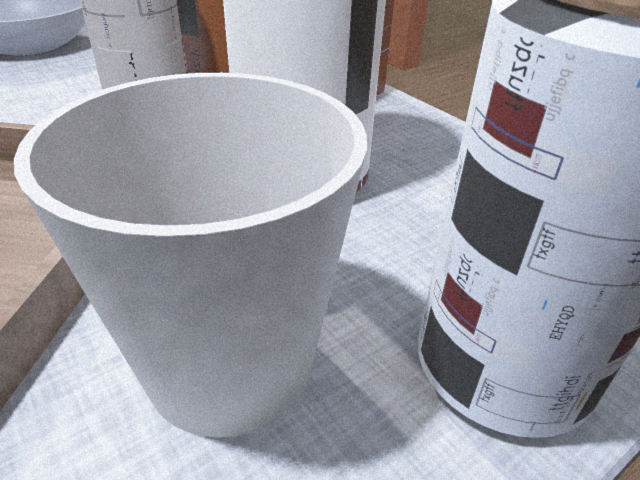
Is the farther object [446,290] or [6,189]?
[6,189]

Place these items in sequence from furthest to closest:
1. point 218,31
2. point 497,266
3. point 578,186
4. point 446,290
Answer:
point 218,31 → point 446,290 → point 497,266 → point 578,186

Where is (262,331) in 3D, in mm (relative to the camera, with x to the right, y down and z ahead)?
(-14, 22, 121)

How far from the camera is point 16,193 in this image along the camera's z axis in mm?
251

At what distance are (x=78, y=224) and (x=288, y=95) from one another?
0.077 metres

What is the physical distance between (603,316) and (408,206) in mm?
144

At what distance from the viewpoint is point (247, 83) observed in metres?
0.153

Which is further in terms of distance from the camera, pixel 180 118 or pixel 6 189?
pixel 6 189

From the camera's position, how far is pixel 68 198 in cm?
13.0

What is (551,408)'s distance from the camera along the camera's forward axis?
142 mm

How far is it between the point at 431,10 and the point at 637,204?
4.182 metres

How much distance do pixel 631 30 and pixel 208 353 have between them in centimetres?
10.7

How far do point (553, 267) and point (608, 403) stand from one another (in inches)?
3.34

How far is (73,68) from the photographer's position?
0.393m

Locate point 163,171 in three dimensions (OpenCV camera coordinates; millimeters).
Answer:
(-50, -22, 161)

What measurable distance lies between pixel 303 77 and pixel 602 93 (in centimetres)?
13.4

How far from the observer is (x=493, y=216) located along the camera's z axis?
4.66 inches

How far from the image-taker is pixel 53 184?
12.3 centimetres

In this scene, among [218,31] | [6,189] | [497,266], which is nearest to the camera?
[497,266]

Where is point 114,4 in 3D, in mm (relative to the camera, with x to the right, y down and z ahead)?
(-108, -124, 267)

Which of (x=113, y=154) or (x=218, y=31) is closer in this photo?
(x=113, y=154)

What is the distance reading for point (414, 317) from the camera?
0.197 metres

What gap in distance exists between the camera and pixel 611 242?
0.106 metres
